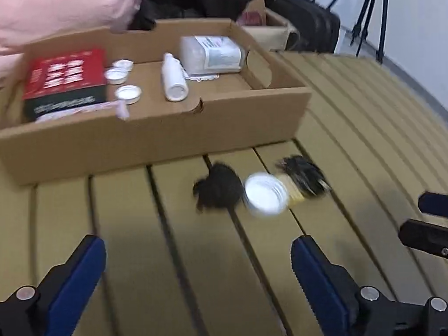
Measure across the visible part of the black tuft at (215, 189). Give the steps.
Actual size ≈ 3.7 cm
Edges: (203, 177), (234, 207)
Size in pixels = √((234 - 203)² + (207 - 177)²) = 43 px
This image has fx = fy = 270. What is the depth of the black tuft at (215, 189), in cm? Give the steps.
Depth = focal length · actual size / size in pixels = 270 · 3.7 / 43 = 23.2 cm
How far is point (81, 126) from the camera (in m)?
0.19
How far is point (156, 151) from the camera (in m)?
0.24
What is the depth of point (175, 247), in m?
0.21
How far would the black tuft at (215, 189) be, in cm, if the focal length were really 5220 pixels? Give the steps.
Depth = focal length · actual size / size in pixels = 5220 · 3.7 / 43 = 449.2 cm
